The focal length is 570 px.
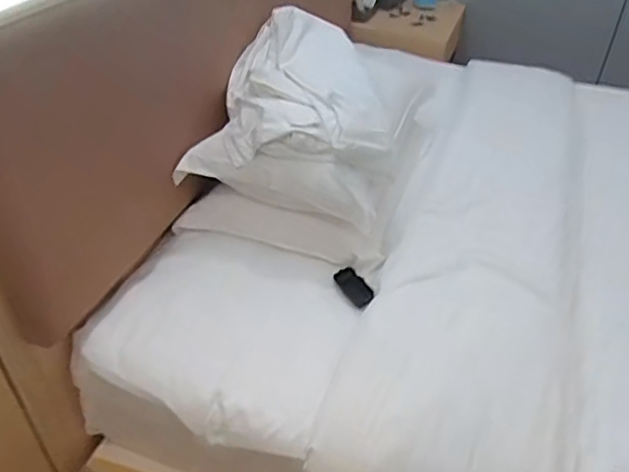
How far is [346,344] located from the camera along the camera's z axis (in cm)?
115.2

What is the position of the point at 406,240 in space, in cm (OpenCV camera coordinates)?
(20.2, 1.0, 125.2)

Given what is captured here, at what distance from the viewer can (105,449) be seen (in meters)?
1.243

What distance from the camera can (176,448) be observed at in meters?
1.156

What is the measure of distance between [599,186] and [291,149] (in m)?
1.222

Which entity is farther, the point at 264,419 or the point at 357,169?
the point at 357,169

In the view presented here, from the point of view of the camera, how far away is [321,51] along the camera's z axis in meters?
1.535

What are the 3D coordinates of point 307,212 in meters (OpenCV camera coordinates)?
(-0.014, -0.053, 1.272)

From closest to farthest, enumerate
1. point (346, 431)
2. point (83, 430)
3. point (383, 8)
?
point (346, 431) → point (83, 430) → point (383, 8)

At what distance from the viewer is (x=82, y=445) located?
1227mm

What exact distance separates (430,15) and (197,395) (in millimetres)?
2093

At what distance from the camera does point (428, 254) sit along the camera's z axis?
4.115 feet

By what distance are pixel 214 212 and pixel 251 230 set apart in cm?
9.4

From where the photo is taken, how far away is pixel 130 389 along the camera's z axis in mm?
1066

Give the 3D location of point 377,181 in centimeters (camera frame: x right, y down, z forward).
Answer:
(14.0, -12.1, 127.1)

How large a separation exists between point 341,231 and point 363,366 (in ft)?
0.994

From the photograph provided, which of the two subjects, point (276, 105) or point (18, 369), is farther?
point (276, 105)

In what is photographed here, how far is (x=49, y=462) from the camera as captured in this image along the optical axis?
121.4 centimetres

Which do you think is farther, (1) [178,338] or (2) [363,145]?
(2) [363,145]

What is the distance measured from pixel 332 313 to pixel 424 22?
1804mm

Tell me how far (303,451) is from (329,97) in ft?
2.409

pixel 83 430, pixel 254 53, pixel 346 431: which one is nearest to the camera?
pixel 346 431

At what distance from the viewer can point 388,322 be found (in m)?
1.190
